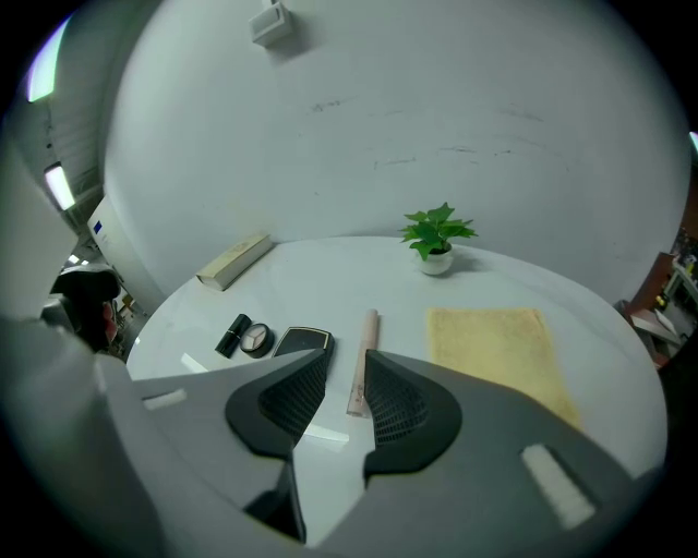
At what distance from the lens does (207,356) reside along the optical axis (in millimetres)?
210

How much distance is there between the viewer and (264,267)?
0.41 m

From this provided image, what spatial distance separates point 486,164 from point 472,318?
0.33 meters

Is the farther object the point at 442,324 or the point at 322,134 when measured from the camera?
the point at 322,134

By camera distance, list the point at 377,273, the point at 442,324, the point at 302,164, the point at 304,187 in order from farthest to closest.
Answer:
the point at 304,187, the point at 302,164, the point at 377,273, the point at 442,324

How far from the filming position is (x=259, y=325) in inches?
8.84

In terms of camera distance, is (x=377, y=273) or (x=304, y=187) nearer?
(x=377, y=273)

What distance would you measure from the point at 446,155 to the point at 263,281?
0.49 metres

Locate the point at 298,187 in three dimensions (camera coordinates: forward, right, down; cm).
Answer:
(39.6, -13.4, -22.9)

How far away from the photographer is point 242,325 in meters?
0.24

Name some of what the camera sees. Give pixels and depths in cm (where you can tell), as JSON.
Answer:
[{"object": "small green plant", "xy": [437, 240], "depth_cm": 20.8}, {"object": "black lipstick", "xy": [232, 335], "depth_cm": 21.7}, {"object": "slim pink stick", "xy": [363, 371]}, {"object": "round compact", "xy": [257, 340], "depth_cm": 20.2}, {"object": "square black compact", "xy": [303, 342], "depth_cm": 18.4}, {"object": "yellow cloth", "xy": [496, 354]}]

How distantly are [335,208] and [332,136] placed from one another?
0.17 m

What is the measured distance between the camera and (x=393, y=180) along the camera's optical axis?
1.093ft

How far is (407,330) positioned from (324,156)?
0.39 m

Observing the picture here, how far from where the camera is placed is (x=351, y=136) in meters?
0.29

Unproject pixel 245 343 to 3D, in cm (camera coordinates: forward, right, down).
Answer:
(20.1, -14.6, 9.8)

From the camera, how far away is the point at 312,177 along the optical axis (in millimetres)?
369

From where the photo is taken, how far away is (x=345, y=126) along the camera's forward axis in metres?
0.28
